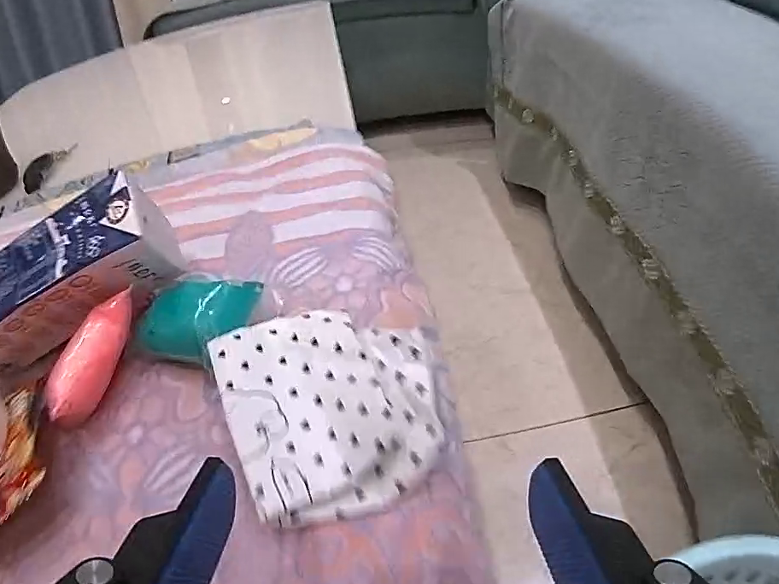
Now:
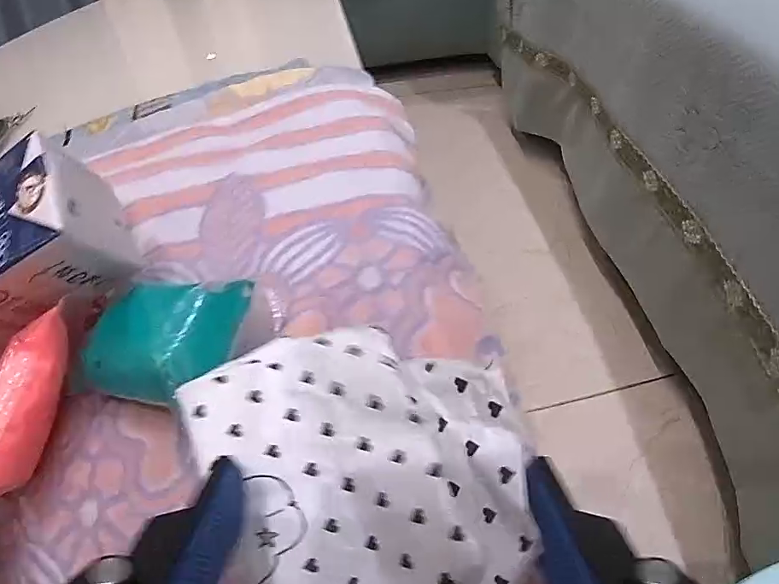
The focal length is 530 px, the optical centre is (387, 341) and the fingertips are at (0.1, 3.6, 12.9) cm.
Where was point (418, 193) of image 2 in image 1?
[389, 229]
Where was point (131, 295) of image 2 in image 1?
[178, 288]
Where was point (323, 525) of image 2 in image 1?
[299, 424]
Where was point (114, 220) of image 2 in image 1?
[169, 236]
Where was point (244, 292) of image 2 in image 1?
[257, 289]
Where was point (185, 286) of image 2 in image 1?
[216, 282]
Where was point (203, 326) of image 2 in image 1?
[228, 307]
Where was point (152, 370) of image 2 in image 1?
[191, 334]
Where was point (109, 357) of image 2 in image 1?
[160, 327]
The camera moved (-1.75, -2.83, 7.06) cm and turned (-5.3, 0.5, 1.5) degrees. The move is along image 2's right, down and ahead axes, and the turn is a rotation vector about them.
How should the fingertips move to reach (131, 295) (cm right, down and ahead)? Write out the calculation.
Match in image 1: (178, 288)
Lens distortion: large, but it mostly cancels out here
Corrected for the turn = (178, 288) rotated by (5.3, -0.5, -1.5) degrees = (168, 243)
Disparity in y = 243 - 295 = -52 px
Pixels from centre = 243 - 341 = -98 px
Depth = (focal length × move down - pixels from centre × move ahead) / disparity = (530 × (-2.83) - (-98) × 7.06) / (-52) = (-1499.9 - (-691.88)) / (-52) = -808.02 / (-52) = 15.5 cm
Right of the camera ≈ -8.2 cm
Down from the camera ≈ -1.5 cm
From the fingertips = (right, down, depth) - fingertips = (-8.2, -1.5, 15.5) - (0.1, 3.6, 12.9) = (-8.3, -5.1, 2.6) cm
Would the fingertips close on that exact spot? no
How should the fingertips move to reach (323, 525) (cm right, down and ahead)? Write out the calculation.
Match in image 1: (299, 424)
Lens distortion: small
Corrected for the turn = (299, 424) rotated by (5.3, -0.5, -1.5) degrees = (297, 377)
Disparity in y = 377 - 525 = -148 px
Pixels from centre = 377 - 341 = 36 px
Depth = (focal length × move down - pixels from centre × move ahead) / disparity = (530 × (-2.83) - 36 × 7.06) / (-148) = (-1499.9 - 254.16) / (-148) = -1754.06 / (-148) = 11.9 cm
Right of the camera ≈ -1.5 cm
Down from the camera ≈ 4.3 cm
From the fingertips = (right, down, depth) - fingertips = (-1.5, 4.3, 11.9) - (0.1, 3.6, 12.9) = (-1.6, 0.7, -1.0) cm
Would the fingertips close on that exact spot? yes
